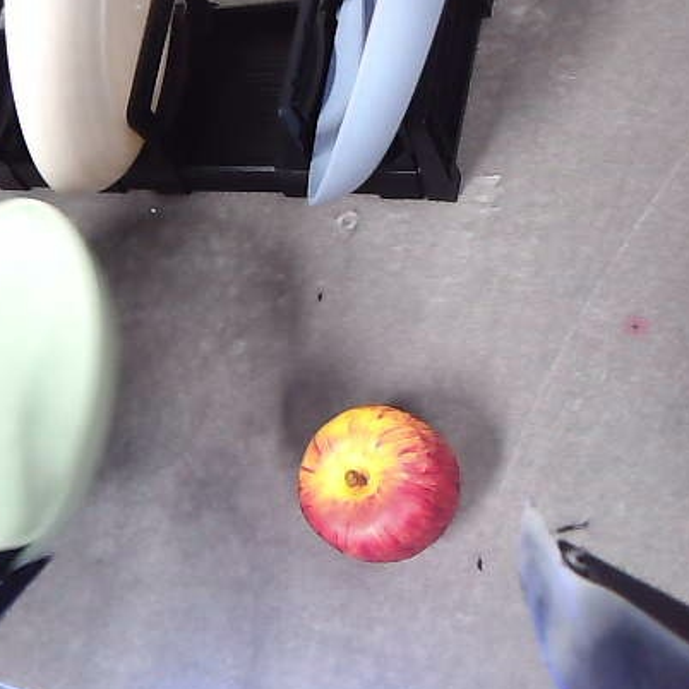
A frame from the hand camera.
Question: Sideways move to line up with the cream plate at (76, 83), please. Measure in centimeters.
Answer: Maybe 8.1 cm left.

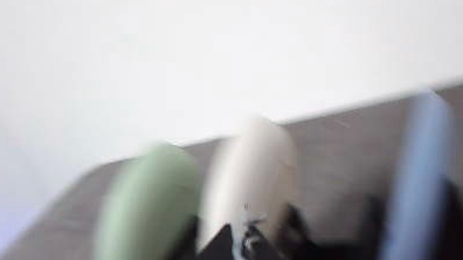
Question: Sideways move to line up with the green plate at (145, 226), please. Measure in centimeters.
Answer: Maybe 9.7 cm left.

